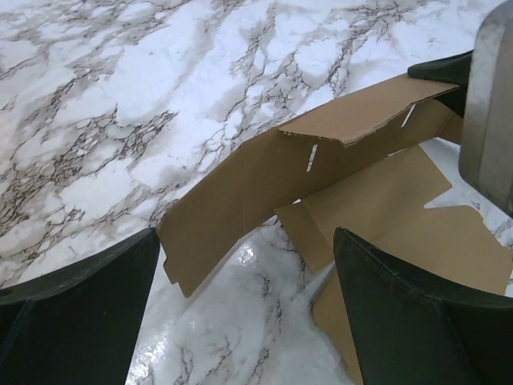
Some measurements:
Are my finger tips less than 20 centimetres off from the brown cardboard paper box near (326, 160)?
(a) No
(b) Yes
b
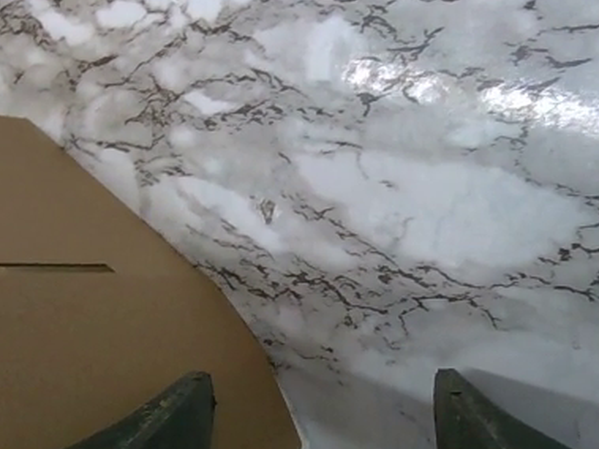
Are my finger tips less than 3 centimetres off from the brown cardboard paper box near (13, 310)?
(a) Yes
(b) No
b
